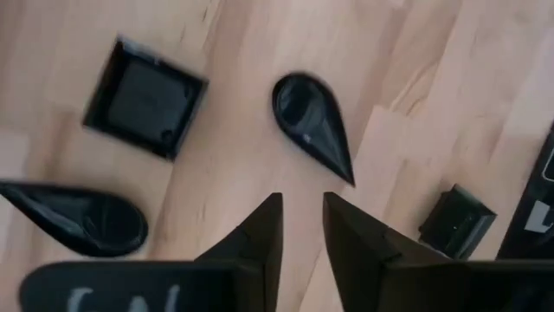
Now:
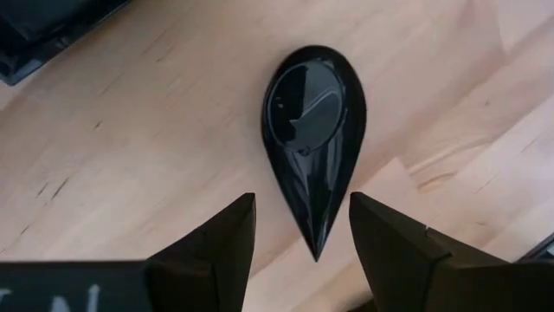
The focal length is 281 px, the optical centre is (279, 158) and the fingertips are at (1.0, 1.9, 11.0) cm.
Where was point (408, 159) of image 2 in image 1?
[385, 101]
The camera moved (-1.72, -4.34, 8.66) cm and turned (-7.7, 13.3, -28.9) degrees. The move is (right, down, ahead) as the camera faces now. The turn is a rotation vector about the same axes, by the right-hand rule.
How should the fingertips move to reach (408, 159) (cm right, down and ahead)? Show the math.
In image 1: (385, 101)
Lens distortion: small
Without the rotation = (385, 101) rotated by (7.7, -13.3, 28.9) degrees = (342, 108)
Shift in x = 342 - 408 = -66 px
Pixels from centre = 342 - 279 = 63 px
Depth = (focal length * move right - pixels from centre * move ahead) / shift = (281 * (-1.72) - 63 * 8.66) / (-66) = (-483.32 - 545.58) / (-66) = -1028.9 / (-66) = 15.6 cm
Right of the camera = (x - centre x) * depth / focal length = (408 - 279) * 15.6 / 281 = 7.2 cm
Down from the camera = (y - centre y) * depth / focal length = (159 - 158) * 15.6 / 281 = 0.1 cm
From the fingertips = (right, down, depth) - fingertips = (7.2, 0.1, 15.6) - (1.0, 1.9, 11.0) = (6.2, -1.8, 4.6) cm
If I closed now, would that point be between the fingertips? no
